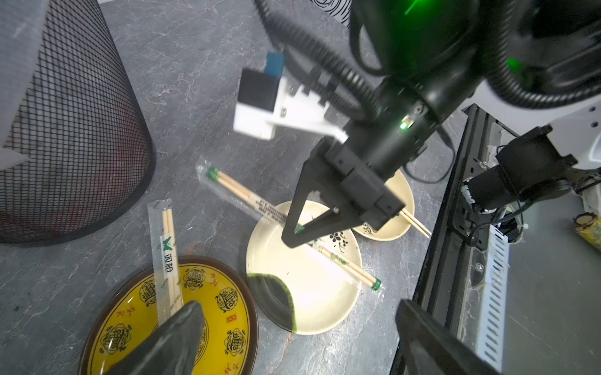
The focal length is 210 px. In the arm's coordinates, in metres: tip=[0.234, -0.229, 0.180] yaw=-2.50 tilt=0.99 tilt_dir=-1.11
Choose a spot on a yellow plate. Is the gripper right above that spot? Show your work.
Yellow plate: pixel (211, 284)
Spot straight below the gripper: (261, 310)
Gap right in the image ~ -0.056 m
Gap up in the image ~ 0.023 m
Image right, in the arm's axes = (cos(yaw), sin(yaw)) = (cos(-2.50), sin(-2.50)) = (-0.801, -0.598)
Image up, in the arm's axes = (-sin(yaw), cos(yaw)) = (0.598, -0.801)
Move = gap right * image right + gap up * image up = -0.056 * (-0.801, -0.598) + 0.023 * (0.598, -0.801) = (0.059, 0.015) m
Goal = tip + move = (0.234, -0.229) + (0.059, 0.015) = (0.293, -0.214) m
Distance to move = sqrt(0.059**2 + 0.015**2) = 0.061 m
Lined up (within 0.02 m)? 0.061 >= 0.02, so no
